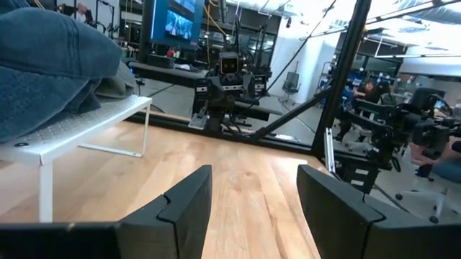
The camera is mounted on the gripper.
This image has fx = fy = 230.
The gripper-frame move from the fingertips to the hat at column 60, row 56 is 19.3 cm left, 4.7 cm up and 15.9 cm forward.
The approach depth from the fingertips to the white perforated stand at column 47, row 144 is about 11.5 cm.
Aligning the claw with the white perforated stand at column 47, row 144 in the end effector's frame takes 19.5 cm left and 3.5 cm down.
